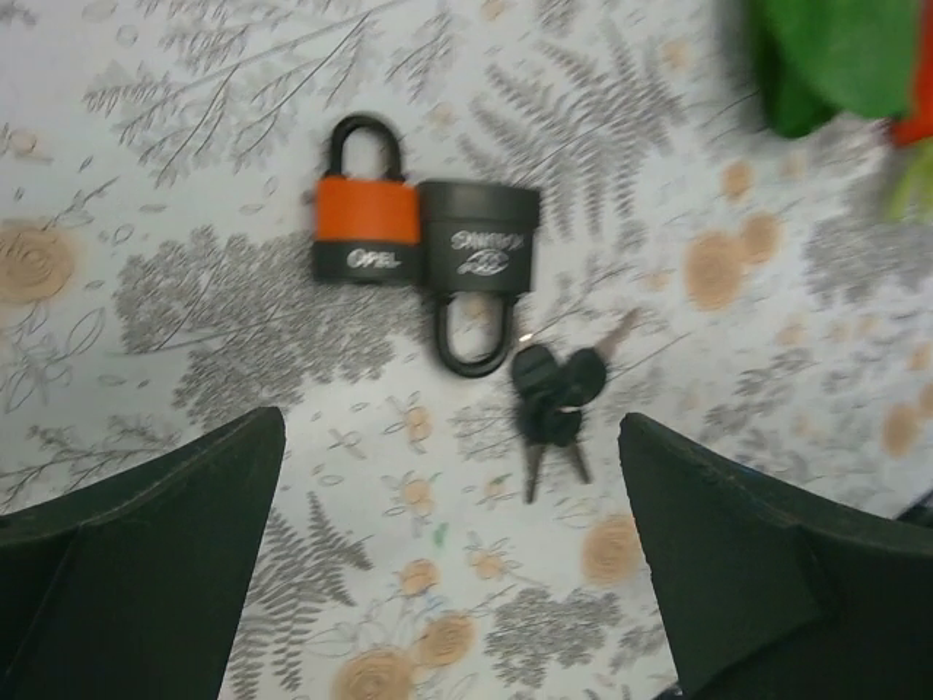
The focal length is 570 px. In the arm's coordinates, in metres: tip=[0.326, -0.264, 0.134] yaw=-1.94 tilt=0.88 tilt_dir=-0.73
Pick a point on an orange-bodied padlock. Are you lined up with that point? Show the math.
Orange-bodied padlock: pixel (365, 219)
Spot straight below the gripper: (348, 377)
Error right in the picture: about 0.001 m
Error up in the picture: about 0.067 m
Picture right, in the arm's axes = (cos(yaw), sin(yaw)) = (cos(-1.94), sin(-1.94)) = (-0.361, -0.933)
Picture up, in the arm's axes = (-sin(yaw), cos(yaw)) = (0.933, -0.361)
Move = error right * picture right + error up * picture up = 0.001 * (-0.361, -0.933) + 0.067 * (0.933, -0.361) = (0.062, -0.025) m
Goal = tip + move = (0.326, -0.264) + (0.062, -0.025) = (0.388, -0.289) m
Length of the move = sqrt(0.062^2 + (-0.025)^2) = 0.067 m
Lined up (within 0.02 m)? 0.067 >= 0.02, so no
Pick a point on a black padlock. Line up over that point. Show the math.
Black padlock: pixel (478, 255)
Spot straight below the gripper: (348, 377)
Error right in the picture: about 0.051 m
Error up in the picture: about 0.054 m
Picture right, in the arm's axes = (cos(yaw), sin(yaw)) = (cos(-1.94), sin(-1.94)) = (-0.361, -0.933)
Picture up, in the arm's axes = (-sin(yaw), cos(yaw)) = (0.933, -0.361)
Move = error right * picture right + error up * picture up = 0.051 * (-0.361, -0.933) + 0.054 * (0.933, -0.361) = (0.032, -0.067) m
Goal = tip + move = (0.326, -0.264) + (0.032, -0.067) = (0.358, -0.331) m
Length of the move = sqrt(0.032^2 + (-0.067)^2) = 0.074 m
Already lined up (within 0.02 m)? 0.074 >= 0.02, so no
